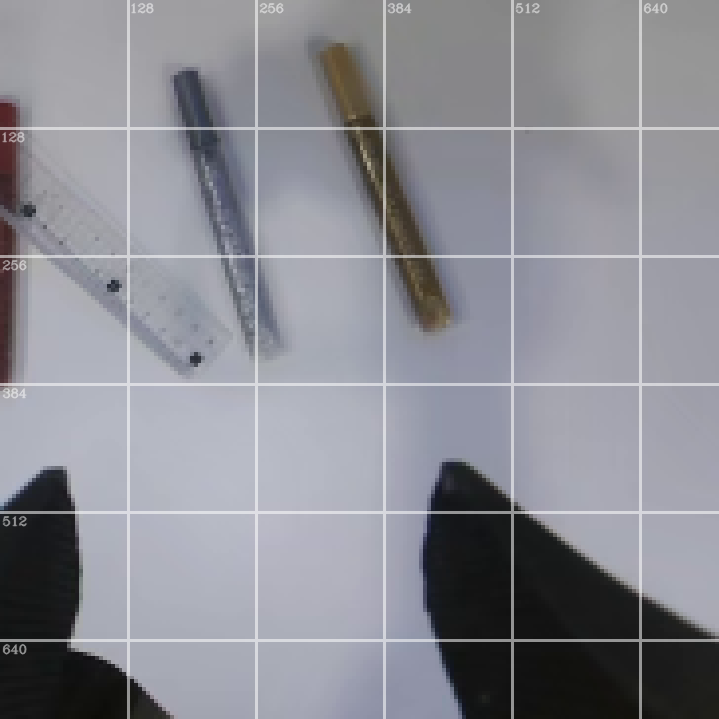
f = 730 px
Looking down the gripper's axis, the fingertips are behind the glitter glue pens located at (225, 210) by 8 in.
